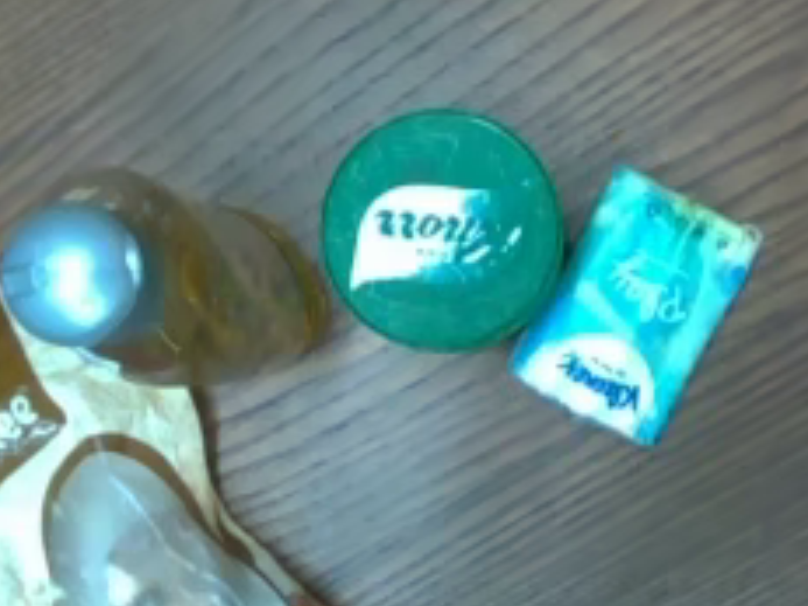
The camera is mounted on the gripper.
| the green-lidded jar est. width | 6 cm |
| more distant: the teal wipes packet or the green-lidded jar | the teal wipes packet |
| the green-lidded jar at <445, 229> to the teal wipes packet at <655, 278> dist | 9 cm |
